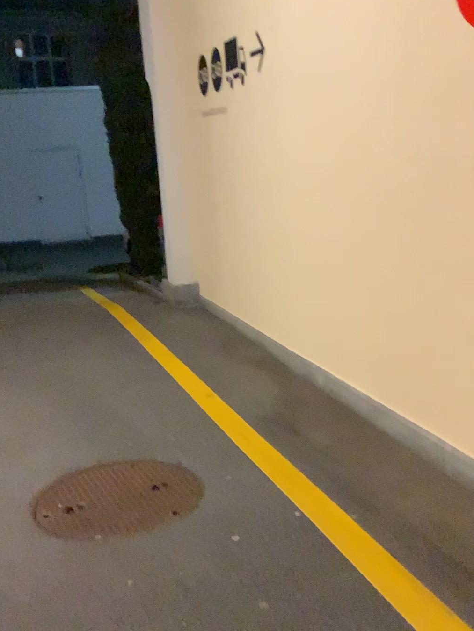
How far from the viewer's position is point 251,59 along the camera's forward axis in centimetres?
500

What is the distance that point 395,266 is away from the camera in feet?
11.6

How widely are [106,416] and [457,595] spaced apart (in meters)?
2.39

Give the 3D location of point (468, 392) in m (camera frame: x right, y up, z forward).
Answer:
(0.96, -0.32, 3.07)

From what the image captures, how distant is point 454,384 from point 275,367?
6.26 ft

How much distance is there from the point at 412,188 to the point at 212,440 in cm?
159

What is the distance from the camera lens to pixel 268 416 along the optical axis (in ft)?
13.4

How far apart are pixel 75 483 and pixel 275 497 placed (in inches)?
37.8

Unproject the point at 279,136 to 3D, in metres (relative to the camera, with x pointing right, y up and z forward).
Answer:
(0.26, 1.13, 4.71)

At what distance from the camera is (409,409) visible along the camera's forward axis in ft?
11.8

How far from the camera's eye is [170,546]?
2817 mm

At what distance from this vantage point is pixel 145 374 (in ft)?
16.2

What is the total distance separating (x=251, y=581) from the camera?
99.9 inches

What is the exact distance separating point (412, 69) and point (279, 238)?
190cm

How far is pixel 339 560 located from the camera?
263 cm

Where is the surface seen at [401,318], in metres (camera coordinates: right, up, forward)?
(0.78, -0.02, 3.53)

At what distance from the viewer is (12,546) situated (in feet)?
9.47
